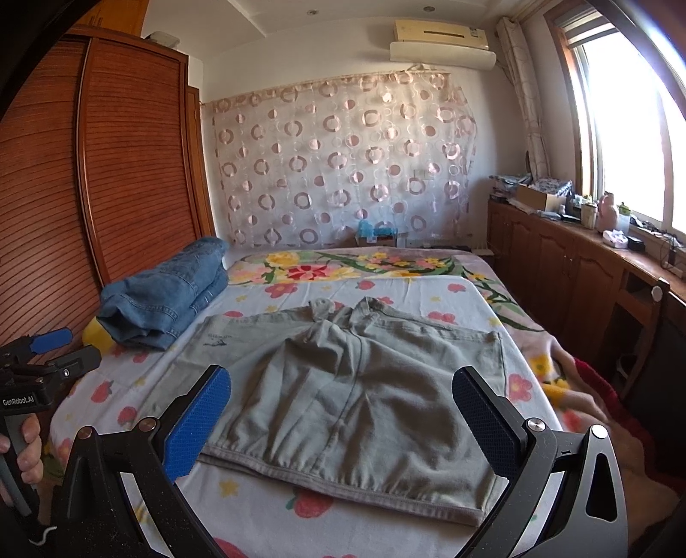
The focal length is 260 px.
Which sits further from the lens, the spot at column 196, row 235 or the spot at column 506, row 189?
It's the spot at column 506, row 189.
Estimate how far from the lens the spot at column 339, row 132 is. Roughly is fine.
The depth is 1.8 meters.
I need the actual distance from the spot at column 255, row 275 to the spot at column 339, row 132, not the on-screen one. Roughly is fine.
It's about 1.3 meters.
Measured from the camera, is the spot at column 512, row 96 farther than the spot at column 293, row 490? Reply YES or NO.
YES
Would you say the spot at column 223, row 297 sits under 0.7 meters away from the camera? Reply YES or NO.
YES
